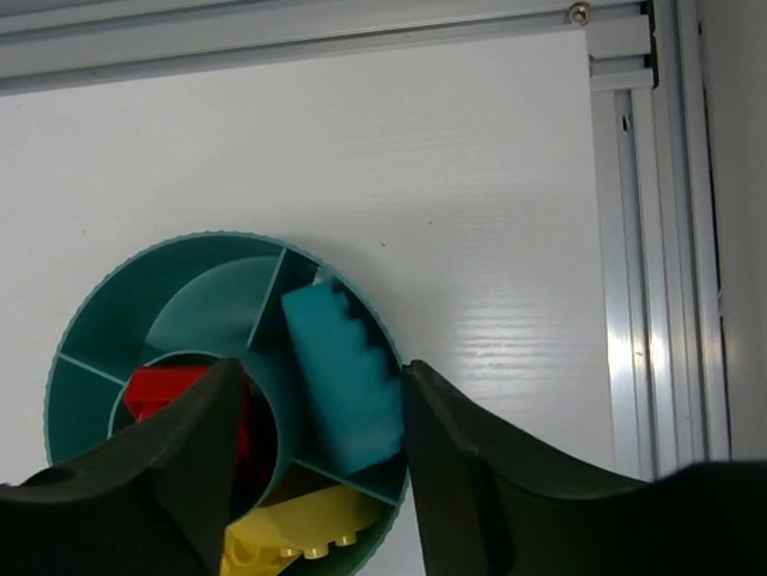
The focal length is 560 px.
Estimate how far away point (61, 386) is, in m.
0.227
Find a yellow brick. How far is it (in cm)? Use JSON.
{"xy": [279, 544], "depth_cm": 19.8}
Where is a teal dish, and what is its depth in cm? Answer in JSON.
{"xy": [61, 368], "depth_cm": 22.4}
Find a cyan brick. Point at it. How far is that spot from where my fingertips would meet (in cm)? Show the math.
Where the fingertips would meet: pixel (320, 370), depth: about 14.9 cm
Cyan brick: pixel (342, 375), depth: about 18.5 cm
Ahead = object depth - fingertip depth = 18.5 - 14.9 = 3.6 cm
Right of the fingertips: about 0.7 cm
Down from the fingertips: about 0.7 cm
Distance = sqrt(ahead^2 + right^2 + down^2) = sqrt(3.6^2 + 0.7^2 + 0.7^2) = 3.7 cm
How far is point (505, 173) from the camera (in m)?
0.288
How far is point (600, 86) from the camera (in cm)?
29.6
